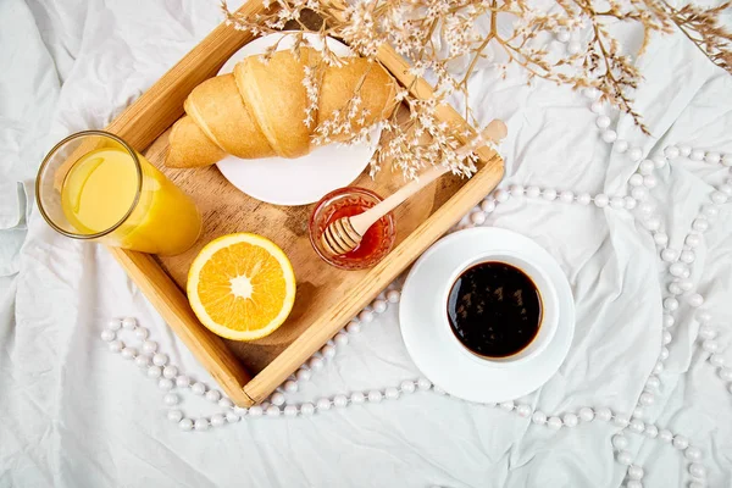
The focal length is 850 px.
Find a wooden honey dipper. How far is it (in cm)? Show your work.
Pixel: (365, 220)
Endpoints: (323, 247), (504, 125)
Size in the image = √((504 - 323)² + (247 - 125)²) = 218 px
True size ≈ 16.0 cm
Depth = focal length × true size / size in the image = 850 × 16.0 / 218 = 62.4 cm
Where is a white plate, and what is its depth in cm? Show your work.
Pixel: (437, 332)
Endpoints: (436, 243), (517, 397)
Size in the image = √((517 - 436)² + (397 - 243)²) = 174 px
True size ≈ 13.7 cm
Depth = focal length × true size / size in the image = 850 × 13.7 / 174 = 66.9 cm
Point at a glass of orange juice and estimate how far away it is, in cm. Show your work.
Pixel: (114, 197)
Endpoints: (42, 164), (198, 236)
Size in the image = √((198 - 42)² + (236 - 164)²) = 172 px
True size ≈ 12.3 cm
Depth = focal length × true size / size in the image = 850 × 12.3 / 172 = 60.8 cm
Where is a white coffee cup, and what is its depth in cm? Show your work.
Pixel: (544, 303)
Endpoints: (471, 258), (545, 348)
Size in the image = √((545 - 471)² + (348 - 258)²) = 117 px
True size ≈ 8.4 cm
Depth = focal length × true size / size in the image = 850 × 8.4 / 117 = 61.0 cm
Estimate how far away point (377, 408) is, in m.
0.723
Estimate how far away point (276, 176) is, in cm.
67.9
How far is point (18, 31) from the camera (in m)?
0.733
